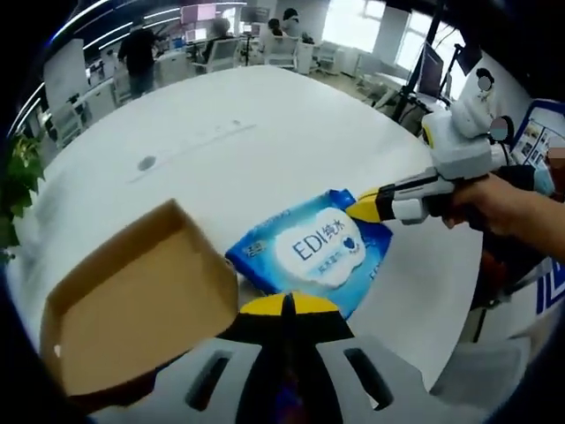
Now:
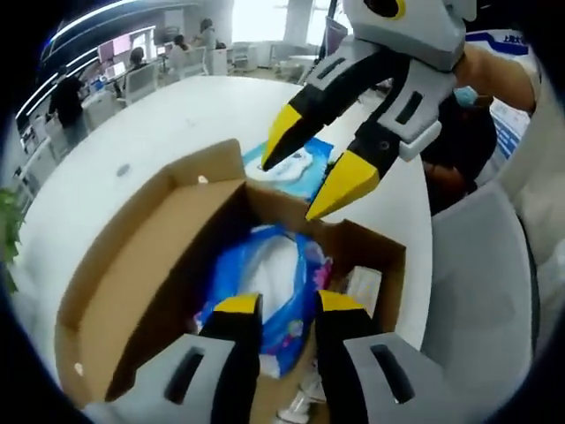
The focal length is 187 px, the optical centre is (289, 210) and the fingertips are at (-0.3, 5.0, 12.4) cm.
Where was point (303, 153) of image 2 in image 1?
[357, 240]
